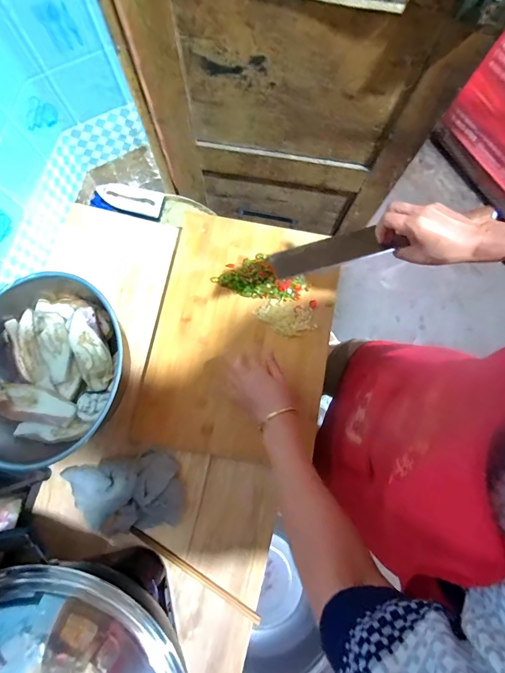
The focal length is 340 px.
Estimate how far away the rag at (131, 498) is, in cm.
58.0
